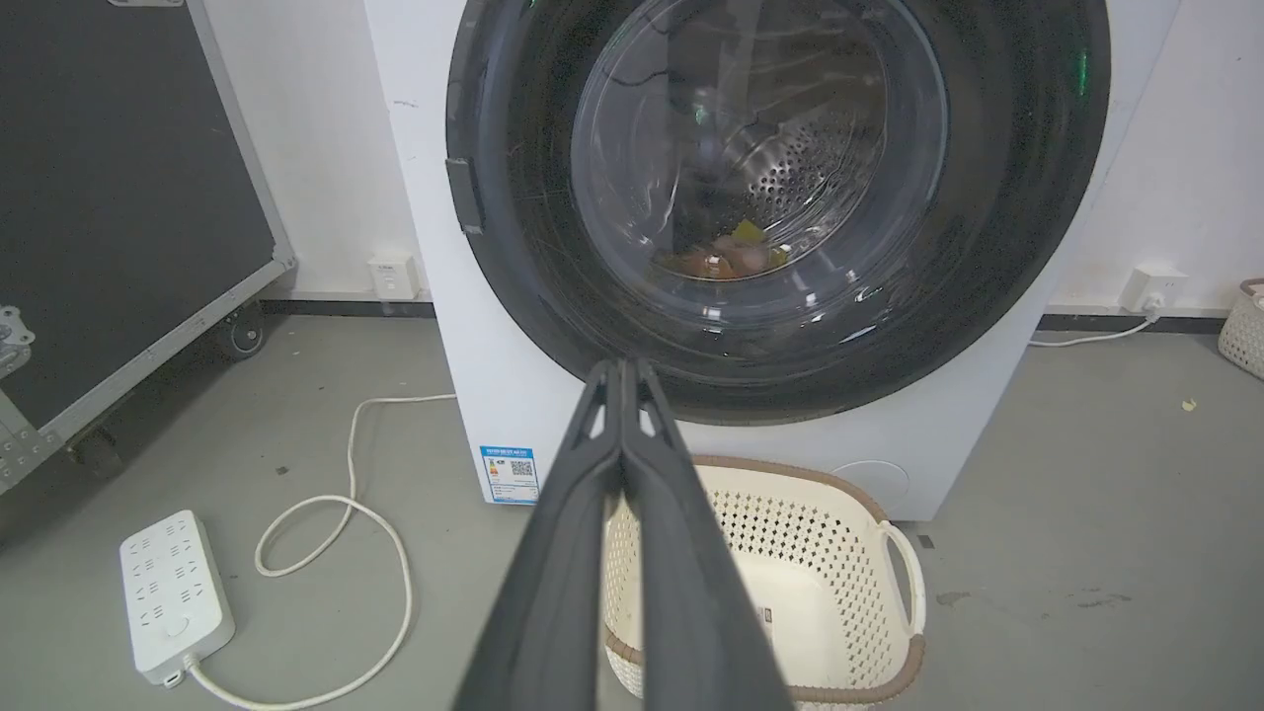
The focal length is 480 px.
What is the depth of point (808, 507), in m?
0.570
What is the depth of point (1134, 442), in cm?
77.1
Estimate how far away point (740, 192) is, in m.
0.446
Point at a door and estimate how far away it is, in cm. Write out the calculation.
Pixel: (1006, 247)
Edges: (474, 212), (1074, 212)
Size in the image = 1074 - 474 = 600 px
Actual size: about 47.3 cm
Distance from the camera = focal length * actual size / size in the image = 480 * 47.3 / 600 = 37.8 cm
